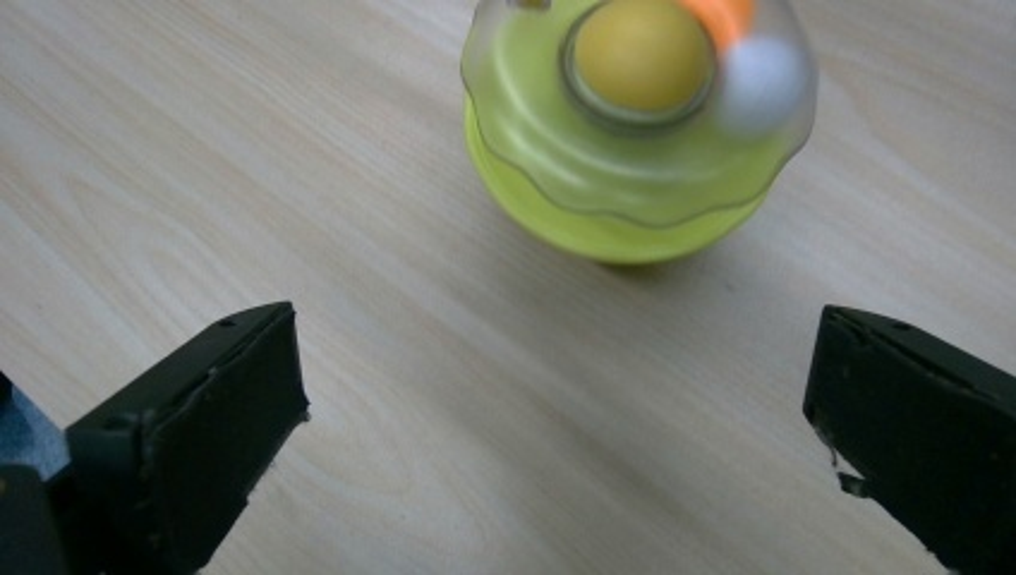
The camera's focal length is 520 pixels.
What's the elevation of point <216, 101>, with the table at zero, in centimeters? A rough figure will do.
0 centimetres
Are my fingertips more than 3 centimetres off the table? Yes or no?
yes
